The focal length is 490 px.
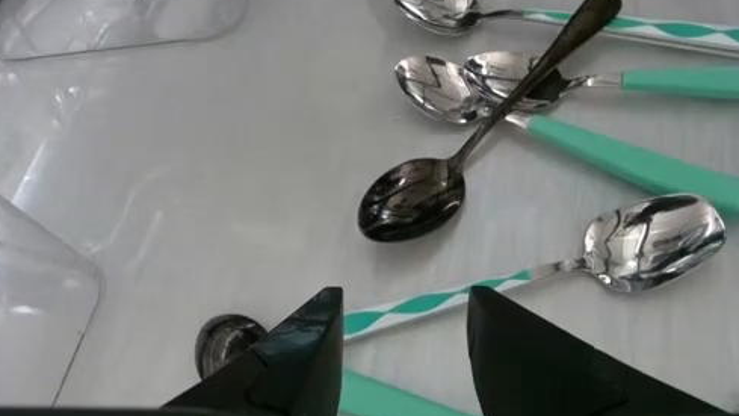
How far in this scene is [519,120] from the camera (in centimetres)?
27.5

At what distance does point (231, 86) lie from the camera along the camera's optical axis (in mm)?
338

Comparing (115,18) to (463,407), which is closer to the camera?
(463,407)

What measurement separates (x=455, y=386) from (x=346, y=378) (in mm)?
50

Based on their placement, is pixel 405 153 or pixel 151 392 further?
pixel 405 153

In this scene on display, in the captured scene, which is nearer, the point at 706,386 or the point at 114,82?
the point at 706,386

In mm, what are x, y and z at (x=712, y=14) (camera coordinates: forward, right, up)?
(290, 197, 111)

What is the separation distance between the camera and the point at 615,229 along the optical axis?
8.82 inches

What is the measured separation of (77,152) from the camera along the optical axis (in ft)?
1.108

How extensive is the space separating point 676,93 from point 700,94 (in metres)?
0.011

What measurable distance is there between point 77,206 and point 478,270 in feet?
0.841

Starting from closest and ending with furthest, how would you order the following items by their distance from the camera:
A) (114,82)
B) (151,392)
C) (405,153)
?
(151,392) < (405,153) < (114,82)

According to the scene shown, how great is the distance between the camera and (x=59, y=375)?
258 millimetres

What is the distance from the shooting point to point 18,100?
375 millimetres

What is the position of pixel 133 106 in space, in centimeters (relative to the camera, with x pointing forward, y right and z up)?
(34.8, -16.9, 7.2)

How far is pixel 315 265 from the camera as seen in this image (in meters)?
0.262

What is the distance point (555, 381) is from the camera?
6.7 centimetres

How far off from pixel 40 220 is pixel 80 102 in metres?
0.099

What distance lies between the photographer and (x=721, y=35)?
0.874 feet

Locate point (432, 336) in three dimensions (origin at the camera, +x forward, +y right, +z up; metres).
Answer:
(0.232, 0.030, -0.061)

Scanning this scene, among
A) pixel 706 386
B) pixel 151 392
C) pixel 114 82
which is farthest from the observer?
pixel 114 82

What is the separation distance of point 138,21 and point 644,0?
14.30 inches

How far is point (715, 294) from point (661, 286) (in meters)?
0.021
